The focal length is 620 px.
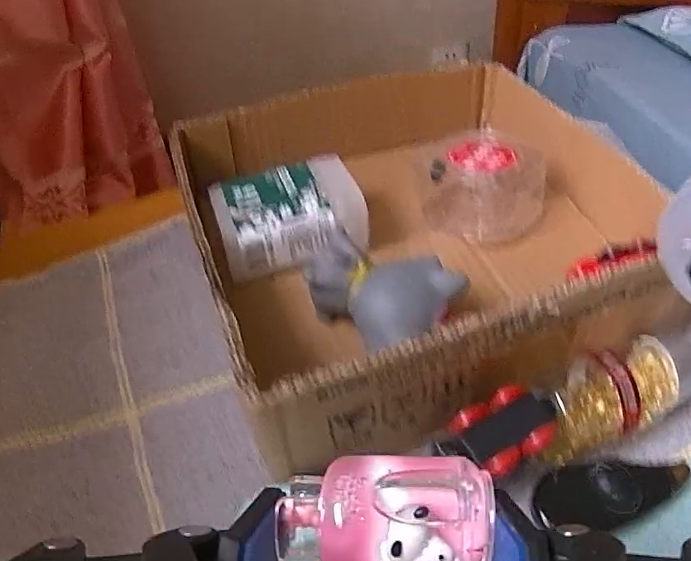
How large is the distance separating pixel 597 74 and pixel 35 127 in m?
0.808

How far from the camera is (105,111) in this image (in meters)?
0.726

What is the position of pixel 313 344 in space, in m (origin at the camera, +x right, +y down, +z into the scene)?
(-0.017, 0.034, 0.325)

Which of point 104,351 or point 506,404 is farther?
point 104,351

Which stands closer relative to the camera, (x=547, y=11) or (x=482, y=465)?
(x=482, y=465)

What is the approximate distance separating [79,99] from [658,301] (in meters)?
0.680

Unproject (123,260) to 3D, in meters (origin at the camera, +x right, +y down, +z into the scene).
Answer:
(-0.152, -0.017, 0.406)

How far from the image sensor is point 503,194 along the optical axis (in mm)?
366

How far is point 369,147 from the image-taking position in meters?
0.468

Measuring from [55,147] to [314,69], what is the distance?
22.94 inches

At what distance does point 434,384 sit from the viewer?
260 millimetres

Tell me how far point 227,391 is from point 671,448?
0.241 m

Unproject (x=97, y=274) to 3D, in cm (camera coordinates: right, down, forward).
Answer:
(-16.9, -0.8, 39.7)

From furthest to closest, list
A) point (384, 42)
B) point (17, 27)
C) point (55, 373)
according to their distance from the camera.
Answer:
point (384, 42) > point (17, 27) > point (55, 373)

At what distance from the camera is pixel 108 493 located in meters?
0.278

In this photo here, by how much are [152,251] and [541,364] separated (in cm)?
26.7

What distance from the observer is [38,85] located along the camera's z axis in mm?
671

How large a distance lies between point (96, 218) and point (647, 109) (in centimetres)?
74.1

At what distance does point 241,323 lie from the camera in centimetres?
33.7

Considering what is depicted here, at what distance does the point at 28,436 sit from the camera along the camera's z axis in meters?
0.301

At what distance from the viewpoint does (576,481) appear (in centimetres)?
26.2

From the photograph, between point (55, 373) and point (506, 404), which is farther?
point (55, 373)

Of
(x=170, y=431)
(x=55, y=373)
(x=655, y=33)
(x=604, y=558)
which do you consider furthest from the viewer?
(x=655, y=33)
